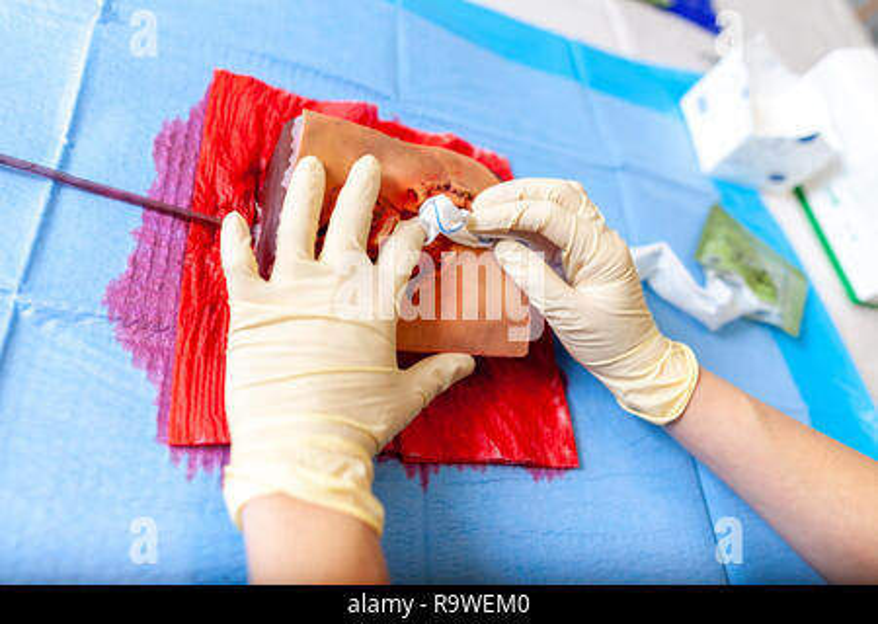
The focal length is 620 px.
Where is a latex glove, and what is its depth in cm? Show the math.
Position in the image: (320, 351)
Opposite edges: (309, 500), (320, 164)
Span in the image = sqrt((320 - 309)**2 + (500 - 164)**2) = 336 px
Physical span ~ 19.5 cm
Distance from the camera = focal length * physical span / span in the image = 620 * 19.5 / 336 = 36.0 cm
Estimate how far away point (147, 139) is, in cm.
44.0
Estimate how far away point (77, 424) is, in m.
0.356
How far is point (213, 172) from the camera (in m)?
0.440
